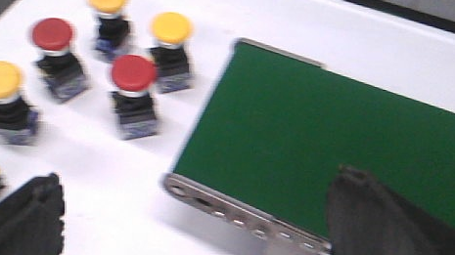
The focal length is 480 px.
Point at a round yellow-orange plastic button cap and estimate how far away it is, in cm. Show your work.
Pixel: (171, 27)
Opposite edges: (152, 27), (192, 27)
Size in pixels = 192 - 152 = 40 px
Physical size ≈ 3.5 cm
Distance from the camera = focal length · physical size / size in pixels = 480 · 3.5 / 40 = 42.0 cm
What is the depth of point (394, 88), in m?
0.492
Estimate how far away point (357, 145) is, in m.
0.360
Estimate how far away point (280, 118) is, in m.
0.373
